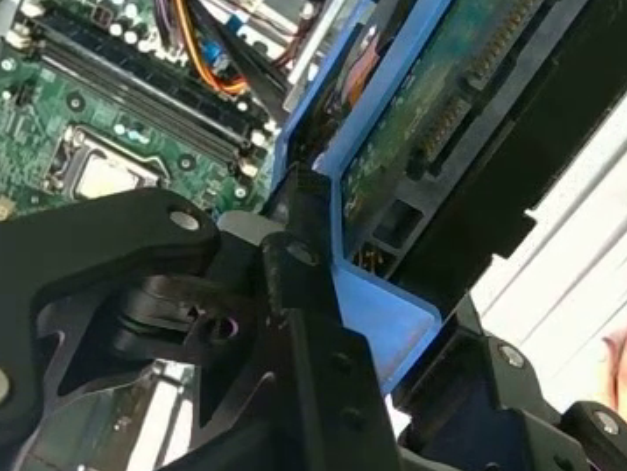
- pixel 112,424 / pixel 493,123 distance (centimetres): 41
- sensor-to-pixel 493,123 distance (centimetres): 11
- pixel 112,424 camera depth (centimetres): 46
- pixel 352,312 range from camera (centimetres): 12
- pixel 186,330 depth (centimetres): 11
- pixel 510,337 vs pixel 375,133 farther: pixel 510,337
